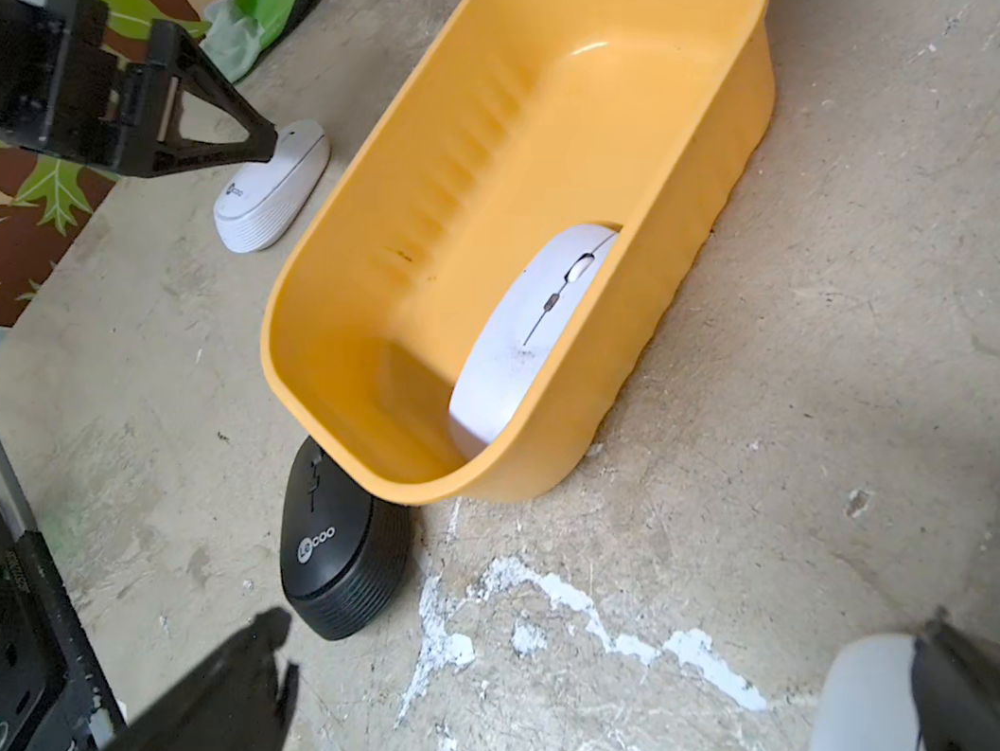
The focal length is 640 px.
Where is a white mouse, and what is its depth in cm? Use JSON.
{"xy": [260, 202], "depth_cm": 41.2}
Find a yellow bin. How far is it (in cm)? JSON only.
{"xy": [582, 103], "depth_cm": 34.9}
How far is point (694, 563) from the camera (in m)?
0.224
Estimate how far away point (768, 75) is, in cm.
26.2
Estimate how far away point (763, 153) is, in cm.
28.1
